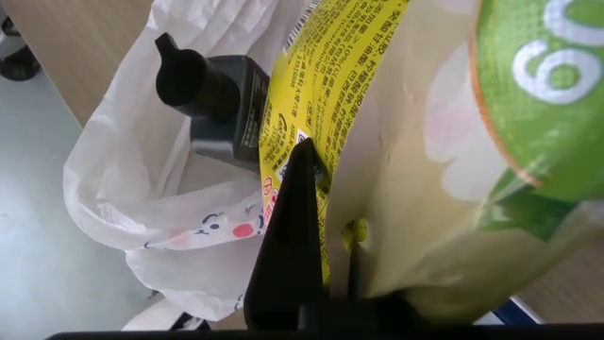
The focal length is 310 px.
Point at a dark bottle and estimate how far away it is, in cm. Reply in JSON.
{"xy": [214, 88], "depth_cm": 16.8}
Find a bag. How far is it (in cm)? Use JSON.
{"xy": [123, 171], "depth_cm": 27.6}
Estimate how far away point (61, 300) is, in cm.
121.8
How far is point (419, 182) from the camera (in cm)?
6.6
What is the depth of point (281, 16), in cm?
26.2
